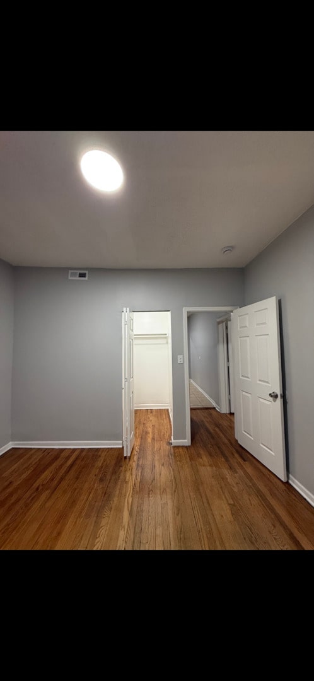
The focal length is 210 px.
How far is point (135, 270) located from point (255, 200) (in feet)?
5.70

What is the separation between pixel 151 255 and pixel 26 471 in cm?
283

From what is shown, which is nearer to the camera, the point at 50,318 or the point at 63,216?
the point at 63,216

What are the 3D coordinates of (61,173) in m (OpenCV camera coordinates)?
(-0.60, -1.05, 1.34)

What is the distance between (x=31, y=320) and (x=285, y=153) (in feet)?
10.4

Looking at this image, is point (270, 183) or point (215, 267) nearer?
point (270, 183)

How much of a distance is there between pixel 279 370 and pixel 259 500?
1161 millimetres

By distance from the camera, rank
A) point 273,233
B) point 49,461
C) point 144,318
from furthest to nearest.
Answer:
point 144,318
point 49,461
point 273,233

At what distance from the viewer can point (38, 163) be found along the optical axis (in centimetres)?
128

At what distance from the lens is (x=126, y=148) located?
45.9 inches

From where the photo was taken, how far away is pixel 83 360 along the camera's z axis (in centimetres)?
299

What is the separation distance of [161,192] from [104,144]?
0.47 meters

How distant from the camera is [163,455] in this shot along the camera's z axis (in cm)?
263

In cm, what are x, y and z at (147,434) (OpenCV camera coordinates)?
(-14, 148, 333)

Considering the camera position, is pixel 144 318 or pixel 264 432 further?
pixel 144 318

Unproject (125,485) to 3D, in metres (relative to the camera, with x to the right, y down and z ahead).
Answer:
(-0.30, 1.39, 2.04)

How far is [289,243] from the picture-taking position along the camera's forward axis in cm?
203

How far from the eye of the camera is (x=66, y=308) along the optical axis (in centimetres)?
300

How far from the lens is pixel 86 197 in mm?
1552

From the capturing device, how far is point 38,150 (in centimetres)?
118

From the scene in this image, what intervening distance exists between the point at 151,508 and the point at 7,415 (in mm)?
2314

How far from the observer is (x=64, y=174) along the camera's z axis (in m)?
1.35

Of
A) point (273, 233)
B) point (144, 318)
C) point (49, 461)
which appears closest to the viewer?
point (273, 233)
